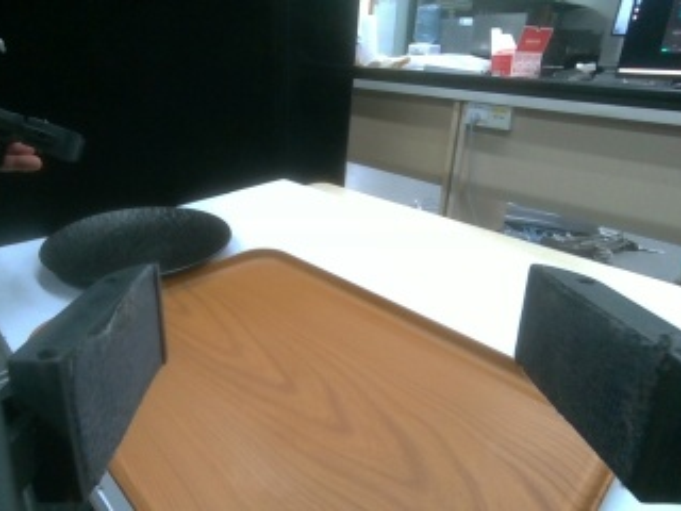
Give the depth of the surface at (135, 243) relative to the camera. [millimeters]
512 mm, roughly.

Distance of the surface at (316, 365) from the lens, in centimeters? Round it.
The camera is 34 cm from the surface at (316, 365).

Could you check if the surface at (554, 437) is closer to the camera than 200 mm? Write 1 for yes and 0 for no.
0

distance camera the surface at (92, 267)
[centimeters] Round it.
About 45 cm.

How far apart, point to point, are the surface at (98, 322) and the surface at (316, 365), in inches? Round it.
About 11 in apart.

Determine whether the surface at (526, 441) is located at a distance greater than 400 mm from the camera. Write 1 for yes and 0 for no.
0

